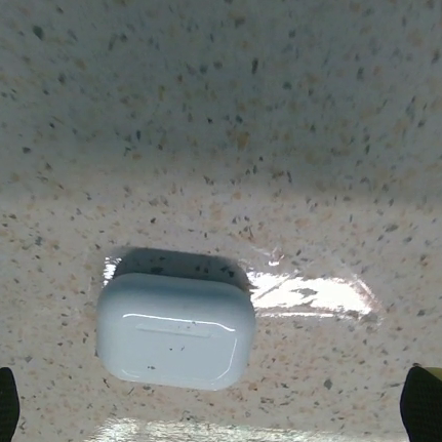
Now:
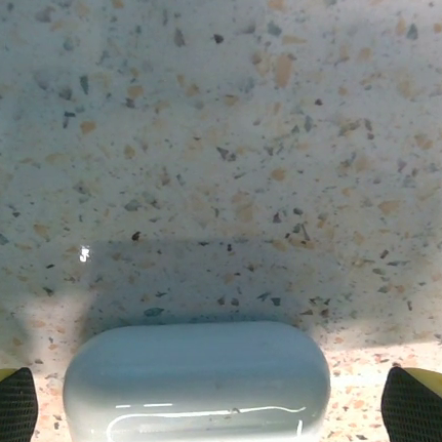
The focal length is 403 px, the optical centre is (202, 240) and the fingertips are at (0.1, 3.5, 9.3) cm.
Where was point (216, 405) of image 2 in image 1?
[183, 317]
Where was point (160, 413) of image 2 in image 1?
[150, 316]
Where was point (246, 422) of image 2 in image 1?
[199, 333]
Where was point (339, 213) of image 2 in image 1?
[271, 223]
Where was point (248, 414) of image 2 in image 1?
[201, 327]
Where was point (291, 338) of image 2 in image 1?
[234, 292]
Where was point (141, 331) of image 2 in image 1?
[147, 276]
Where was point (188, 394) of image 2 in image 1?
[167, 309]
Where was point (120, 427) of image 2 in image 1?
[127, 321]
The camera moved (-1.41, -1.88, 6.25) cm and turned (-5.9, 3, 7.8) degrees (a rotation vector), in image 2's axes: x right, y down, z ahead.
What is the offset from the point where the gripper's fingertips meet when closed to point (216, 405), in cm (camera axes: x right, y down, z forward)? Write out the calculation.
Same point in image 1: (183, 317)
Lens distortion: small
With the camera's turn undone = (183, 317) rotated by (5.9, -3, -7.8) degrees = (170, 278)
Shift in y = 278 − 405 = -127 px
Pixels from centre = 278 − 240 = 38 px
Depth = (focal length × move down − pixels from centre × move ahead) ÷ shift = (403 × (-1.88) − 38 × 6.25) ÷ (-127) = (-757.64 − 237.5) ÷ (-127) = -995.14 ÷ (-127) = 7.8 cm
Right of the camera = (x − centre x) × depth ÷ focal length = (216 − 202) × 7.8 ÷ 403 = 0.3 cm
Down from the camera = (y − centre y) × depth ÷ focal length = (405 − 240) × 7.8 ÷ 403 = 3.2 cm
Offset = (right, down, depth) − fingertips = (0.3, 3.2, 7.8) − (0.1, 3.5, 9.3) = (0.2, -0.3, -1.5) cm
Is that point where the fingertips would close? yes
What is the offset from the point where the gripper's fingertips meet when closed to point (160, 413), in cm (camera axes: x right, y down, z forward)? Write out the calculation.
Same point in image 1: (150, 316)
Lens distortion: small
With the camera's turn undone = (150, 316) rotated by (5.9, -3, -7.8) degrees = (137, 282)
Shift in y = 282 − 413 = -131 px
Pixels from centre = 282 − 240 = 42 px
Depth = (focal length × move down − pixels from centre × move ahead) ÷ shift = (403 × (-1.88) − 42 × 6.25) ÷ (-131) = (-757.64 − 262.5) ÷ (-131) = -1020.14 ÷ (-131) = 7.8 cm
Right of the camera = (x − centre x) × depth ÷ focal length = (160 − 202) × 7.8 ÷ 403 = -0.8 cm
Down from the camera = (y − centre y) × depth ÷ focal length = (413 − 240) × 7.8 ÷ 403 = 3.3 cm
Offset = (right, down, depth) − fingertips = (-0.8, 3.3, 7.8) − (0.1, 3.5, 9.3) = (-0.9, -0.2, -1.5) cm
Is that point where the fingertips would close? yes
